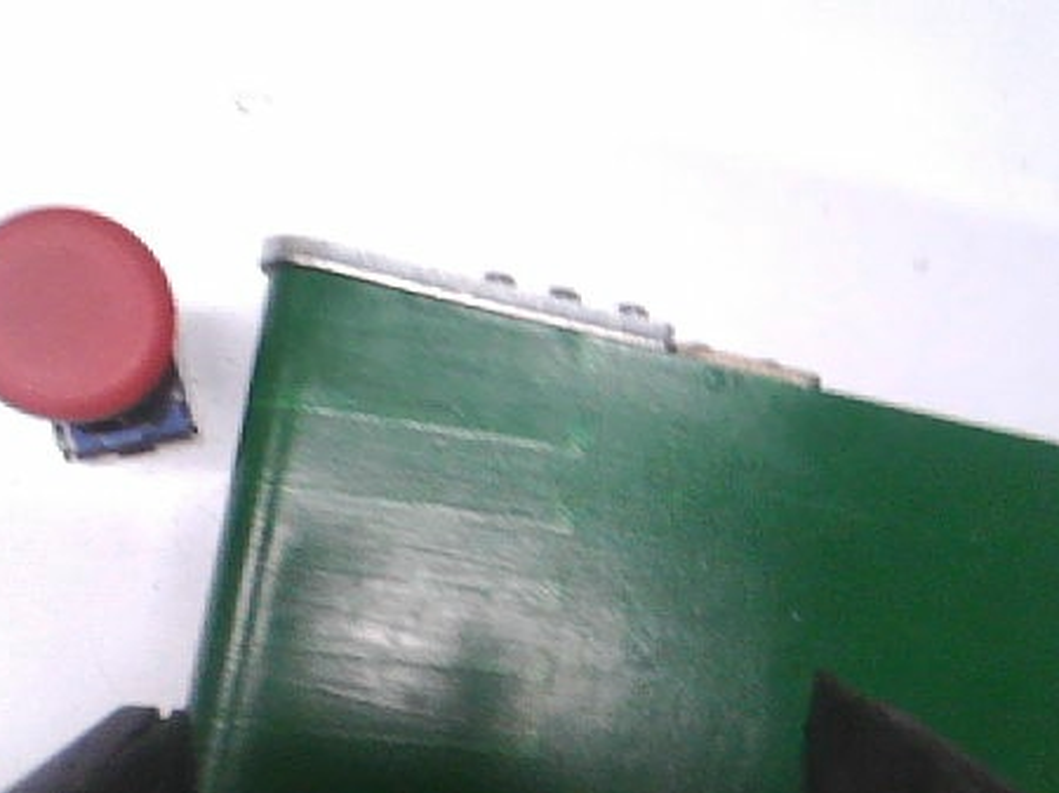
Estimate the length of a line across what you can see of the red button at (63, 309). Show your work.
Physical span ≈ 3.9 cm
Edge pixels: (63, 208), (63, 420)
Span in pixels = 420 - 208 = 212 px
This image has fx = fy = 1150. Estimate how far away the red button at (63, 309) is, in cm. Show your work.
Depth = focal length × physical span / span in pixels = 1150 × 3.9 / 212 = 21.2 cm
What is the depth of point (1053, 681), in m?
0.24
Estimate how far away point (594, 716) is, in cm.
22.8
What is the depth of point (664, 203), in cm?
30.8
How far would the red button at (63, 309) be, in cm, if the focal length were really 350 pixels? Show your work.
Depth = focal length × physical span / span in pixels = 350 × 3.9 / 212 = 6.4 cm
